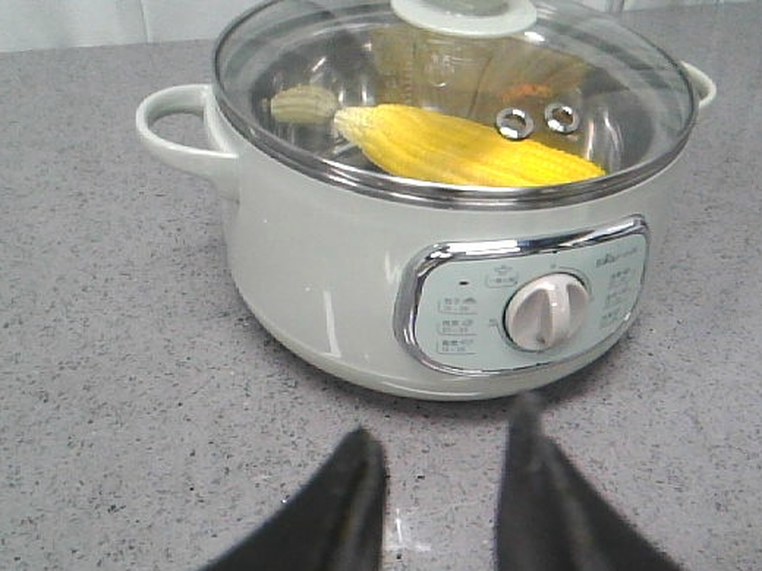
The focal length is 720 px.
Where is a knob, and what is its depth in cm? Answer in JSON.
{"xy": [547, 308], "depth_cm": 30.6}
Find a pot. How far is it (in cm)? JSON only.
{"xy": [413, 286], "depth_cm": 30.0}
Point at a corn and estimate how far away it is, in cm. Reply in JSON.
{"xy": [413, 142], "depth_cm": 41.1}
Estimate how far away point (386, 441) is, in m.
0.36
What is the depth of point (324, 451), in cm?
35.1
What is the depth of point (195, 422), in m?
0.36
